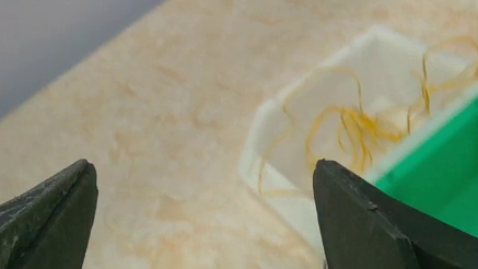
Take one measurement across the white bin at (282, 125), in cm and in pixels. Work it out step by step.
Physical size ≈ 18.6 cm
Opposite edges: (268, 204), (417, 41)
Apparent size = √((417 − 268)² + (204 − 41)²) = 221 px
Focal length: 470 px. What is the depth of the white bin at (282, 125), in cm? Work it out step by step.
Depth = focal length × physical size ÷ apparent size = 470 × 18.6 ÷ 221 = 39.6 cm
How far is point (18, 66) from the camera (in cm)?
68.1
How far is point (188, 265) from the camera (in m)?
0.397
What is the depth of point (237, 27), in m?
0.642
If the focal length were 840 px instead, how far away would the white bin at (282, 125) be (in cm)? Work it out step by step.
Depth = focal length × physical size ÷ apparent size = 840 × 18.6 ÷ 221 = 70.7 cm
